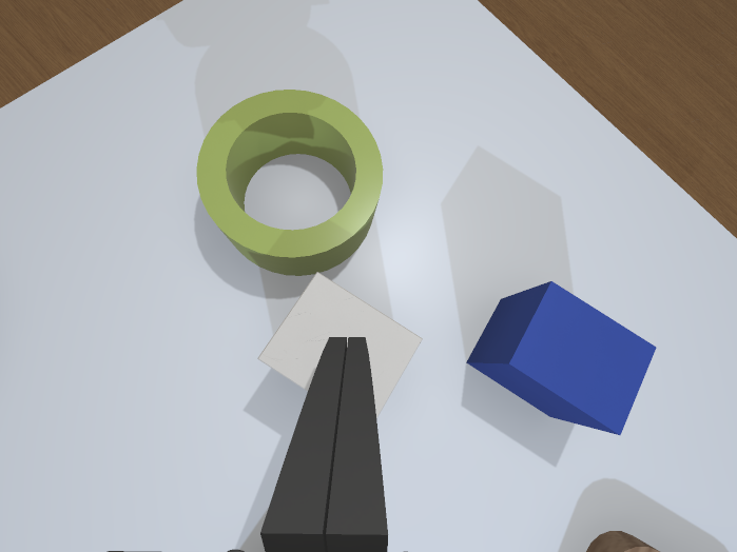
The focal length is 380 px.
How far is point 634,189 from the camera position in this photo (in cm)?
29.9

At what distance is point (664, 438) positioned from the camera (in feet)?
0.84

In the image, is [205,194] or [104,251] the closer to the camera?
[205,194]

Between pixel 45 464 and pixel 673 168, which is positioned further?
pixel 673 168

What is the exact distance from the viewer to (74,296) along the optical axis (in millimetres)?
240

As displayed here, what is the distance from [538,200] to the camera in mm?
288

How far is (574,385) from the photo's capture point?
0.20 metres

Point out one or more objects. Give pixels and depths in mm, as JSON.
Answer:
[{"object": "block", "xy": [338, 319], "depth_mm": 182}]

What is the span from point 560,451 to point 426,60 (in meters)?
0.31

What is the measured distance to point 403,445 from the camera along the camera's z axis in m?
0.24

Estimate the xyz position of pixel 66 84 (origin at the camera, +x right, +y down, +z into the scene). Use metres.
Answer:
(-0.218, -0.138, 0.271)

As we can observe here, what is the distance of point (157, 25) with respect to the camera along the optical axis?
0.29 metres

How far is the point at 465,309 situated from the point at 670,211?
19.0 cm

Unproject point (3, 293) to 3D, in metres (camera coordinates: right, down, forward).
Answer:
(-0.229, 0.011, 0.237)

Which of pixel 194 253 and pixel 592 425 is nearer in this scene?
pixel 592 425

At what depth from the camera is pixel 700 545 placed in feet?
0.80

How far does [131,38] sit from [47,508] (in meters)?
0.32

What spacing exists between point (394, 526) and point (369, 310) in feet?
0.47
